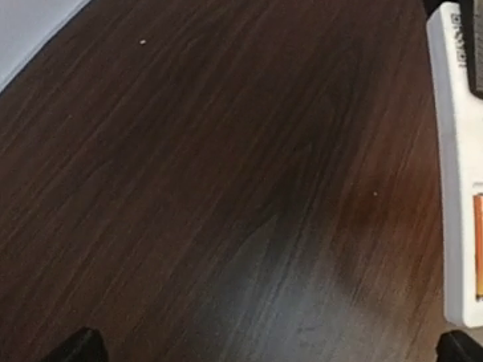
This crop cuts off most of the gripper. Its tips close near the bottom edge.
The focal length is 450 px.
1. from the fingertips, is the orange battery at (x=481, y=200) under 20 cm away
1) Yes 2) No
1
